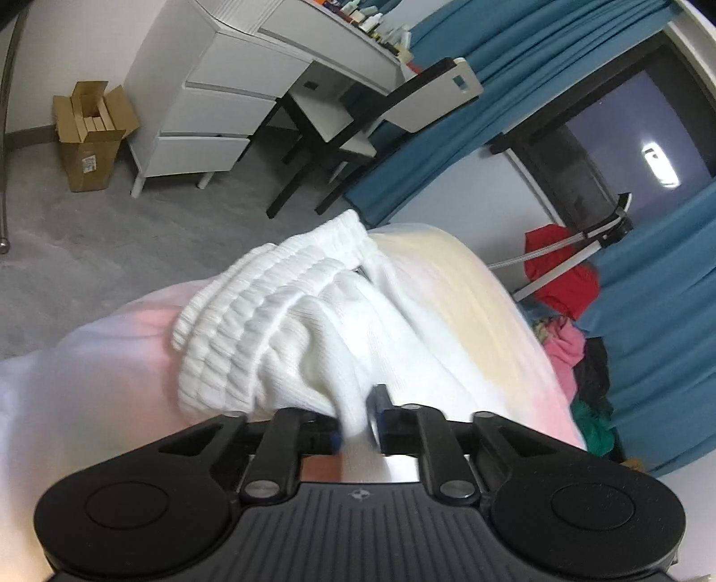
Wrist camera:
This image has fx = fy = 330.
Q1. Measure the straight-line distance from the spot at pixel column 603, row 305 to the spot at pixel column 91, row 295. Measure in cm. Roughly is fine.
A1. 217 centimetres

Q2. What depth would a depth sensor at the camera report for the spot at pixel column 91, row 295? Measure in cm. Roughly is fine.
A2. 71 centimetres

Q3. Work out how far the spot at pixel column 570, row 134 is from the spot at pixel column 255, row 126. Measure in cm. Roughly is fine.
A3. 168 centimetres

Q4. I need to know: is the spot at pixel column 91, row 278 over 40 centimetres from the camera?
A4. yes

Q5. Figure out whether the spot at pixel column 570, row 134 or the spot at pixel column 402, row 126 is nearer the camera.
A5. the spot at pixel column 402, row 126

